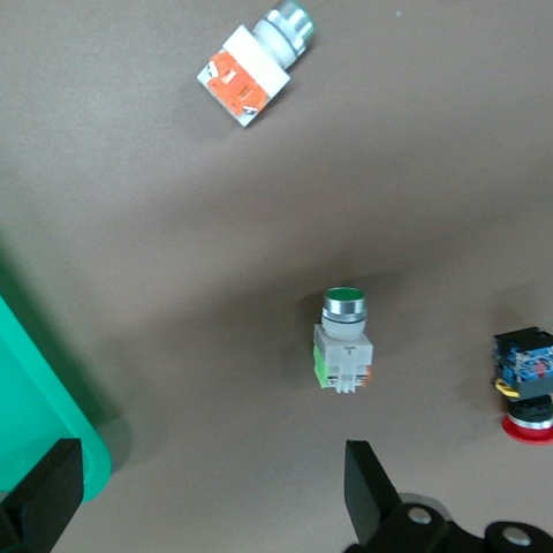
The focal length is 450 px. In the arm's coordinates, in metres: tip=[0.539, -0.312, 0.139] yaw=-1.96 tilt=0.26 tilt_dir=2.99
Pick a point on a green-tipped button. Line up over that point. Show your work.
Green-tipped button: at (343, 341)
Spot straight below the gripper: (213, 303)
Gap right in the picture ≈ 0.082 m
Gap up in the picture ≈ -0.019 m
Picture right, in the arm's axes = (cos(yaw), sin(yaw)) = (cos(-1.96), sin(-1.96)) = (-0.379, -0.925)
Picture up, in the arm's axes = (-sin(yaw), cos(yaw)) = (0.925, -0.379)
Move = gap right × picture right + gap up × picture up = 0.082 × (-0.379, -0.925) + (-0.019) × (0.925, -0.379) = (-0.049, -0.069) m
Target = tip + move = (0.539, -0.312) + (-0.049, -0.069) = (0.490, -0.381) m
Distance to move = √((-0.049)² + (-0.069)²) = 0.085 m
Lined up already (within 0.02 m)? 0.085 ≥ 0.02, so no
